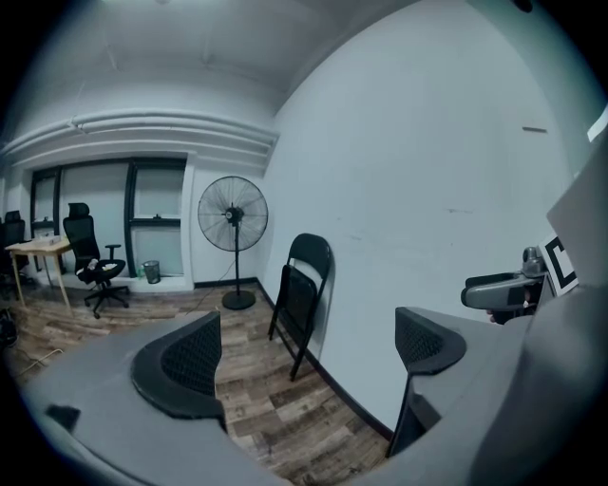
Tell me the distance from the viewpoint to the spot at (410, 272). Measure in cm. 42.7 cm
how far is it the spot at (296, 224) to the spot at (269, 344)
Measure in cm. 102.2 cm
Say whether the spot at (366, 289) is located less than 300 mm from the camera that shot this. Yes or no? no
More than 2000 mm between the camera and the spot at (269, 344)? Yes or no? no
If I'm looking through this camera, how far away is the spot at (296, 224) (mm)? 1072 mm
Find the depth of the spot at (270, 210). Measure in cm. 158.9 cm
